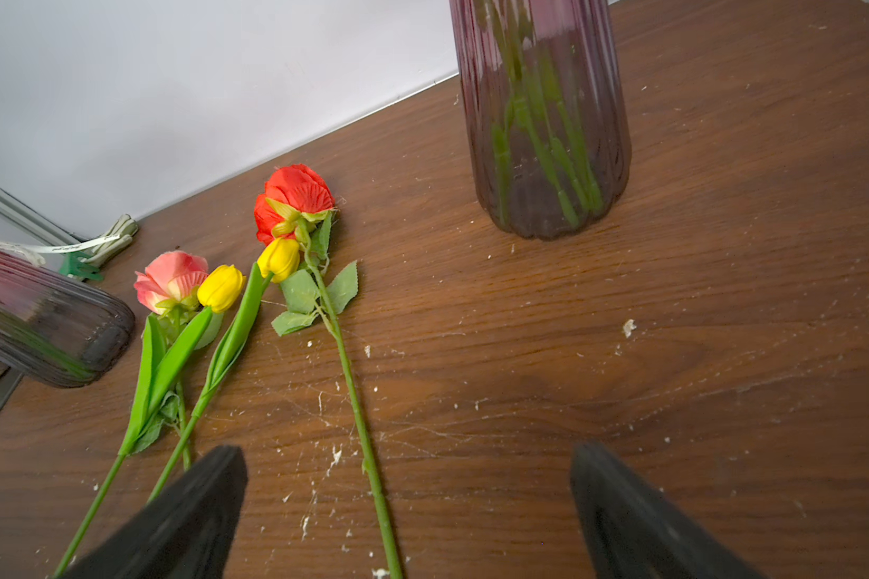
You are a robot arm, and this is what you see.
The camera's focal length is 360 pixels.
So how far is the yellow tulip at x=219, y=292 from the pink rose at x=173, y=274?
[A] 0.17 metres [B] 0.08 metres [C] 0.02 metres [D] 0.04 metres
B
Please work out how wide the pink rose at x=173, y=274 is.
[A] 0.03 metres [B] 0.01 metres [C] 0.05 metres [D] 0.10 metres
C
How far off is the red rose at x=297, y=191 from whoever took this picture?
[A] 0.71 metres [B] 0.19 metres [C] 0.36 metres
C
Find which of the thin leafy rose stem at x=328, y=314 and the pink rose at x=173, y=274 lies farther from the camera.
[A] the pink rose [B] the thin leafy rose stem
A
